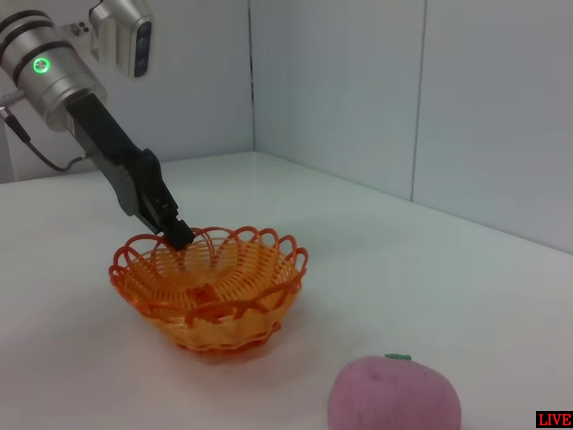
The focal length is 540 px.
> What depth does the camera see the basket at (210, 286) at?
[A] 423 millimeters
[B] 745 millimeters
[A] 423 millimeters
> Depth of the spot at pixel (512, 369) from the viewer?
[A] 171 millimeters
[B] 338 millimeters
[B] 338 millimeters
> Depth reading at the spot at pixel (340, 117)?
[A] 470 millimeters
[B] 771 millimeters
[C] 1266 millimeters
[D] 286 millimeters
[B] 771 millimeters
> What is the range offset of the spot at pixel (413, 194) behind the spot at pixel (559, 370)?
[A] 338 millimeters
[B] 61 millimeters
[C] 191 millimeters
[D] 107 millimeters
[A] 338 millimeters
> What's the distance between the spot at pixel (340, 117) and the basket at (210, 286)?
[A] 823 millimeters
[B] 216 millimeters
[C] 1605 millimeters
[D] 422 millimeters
[D] 422 millimeters
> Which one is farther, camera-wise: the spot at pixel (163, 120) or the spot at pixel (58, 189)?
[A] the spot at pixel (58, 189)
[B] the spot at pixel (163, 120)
[B] the spot at pixel (163, 120)
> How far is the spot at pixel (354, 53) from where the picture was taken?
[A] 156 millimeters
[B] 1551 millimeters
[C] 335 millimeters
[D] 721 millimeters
[D] 721 millimeters
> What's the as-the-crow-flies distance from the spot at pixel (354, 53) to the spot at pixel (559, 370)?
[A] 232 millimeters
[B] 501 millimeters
[B] 501 millimeters
